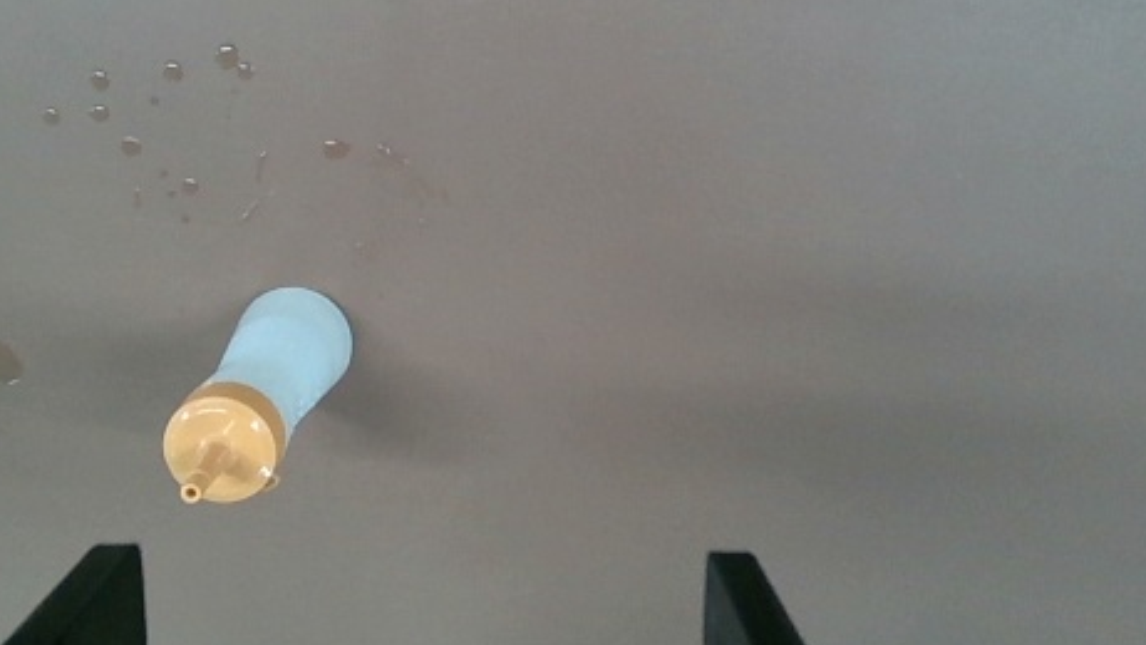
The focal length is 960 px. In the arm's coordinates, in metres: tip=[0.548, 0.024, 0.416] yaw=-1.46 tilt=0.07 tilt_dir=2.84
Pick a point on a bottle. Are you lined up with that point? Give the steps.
Bottle: pixel (286, 353)
Spot straight below the gripper: (487, 198)
Error right in the picture ≈ -0.105 m
Error up in the picture ≈ -0.068 m
Picture right, in the arm's axes = (cos(yaw), sin(yaw)) = (cos(-1.46), sin(-1.46)) = (0.111, -0.994)
Picture up, in the arm's axes = (-sin(yaw), cos(yaw)) = (0.994, 0.111)
Move = error right × picture right + error up × picture up = -0.105 × (0.111, -0.994) + (-0.068) × (0.994, 0.111) = (-0.079, 0.097) m
Goal = tip + move = (0.548, 0.024) + (-0.079, 0.097) = (0.469, 0.121) m
Length of the move = √((-0.079)² + 0.097²) = 0.125 m
Lined up (within 0.02 m)? 0.125 ≥ 0.02, so no
